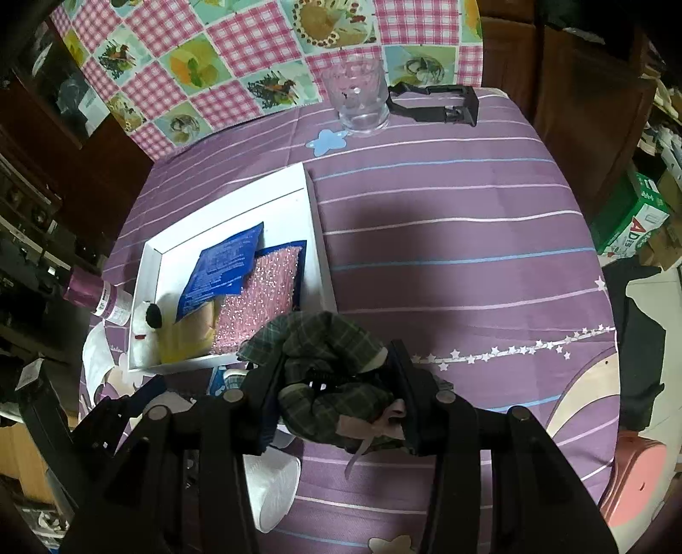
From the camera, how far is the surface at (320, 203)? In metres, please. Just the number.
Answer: 0.29
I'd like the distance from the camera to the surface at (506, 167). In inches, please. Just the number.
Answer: 9
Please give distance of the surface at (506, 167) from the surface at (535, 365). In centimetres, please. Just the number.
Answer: 21
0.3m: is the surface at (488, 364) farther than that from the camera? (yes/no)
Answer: no
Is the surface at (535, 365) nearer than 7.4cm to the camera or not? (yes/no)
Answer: no
